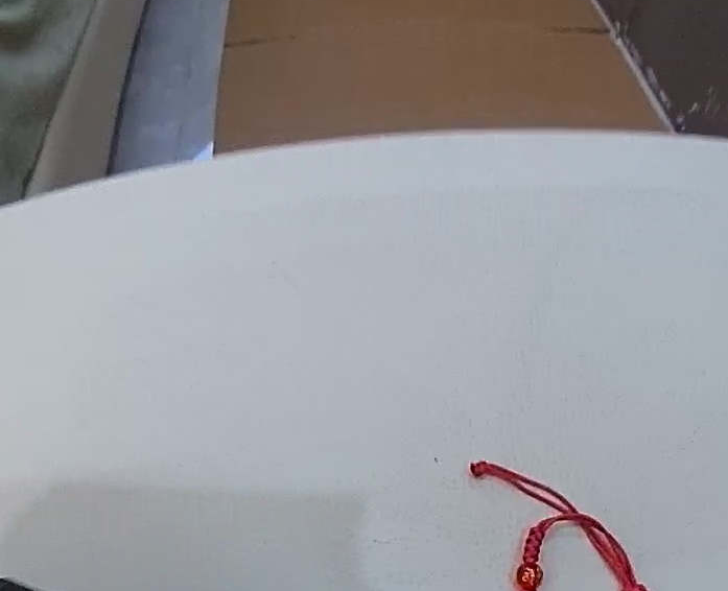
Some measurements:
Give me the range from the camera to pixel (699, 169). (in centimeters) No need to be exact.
About 24 centimetres from the camera.
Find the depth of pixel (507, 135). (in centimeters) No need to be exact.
Around 25 centimetres.
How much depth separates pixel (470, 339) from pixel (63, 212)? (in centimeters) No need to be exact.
About 3 centimetres.
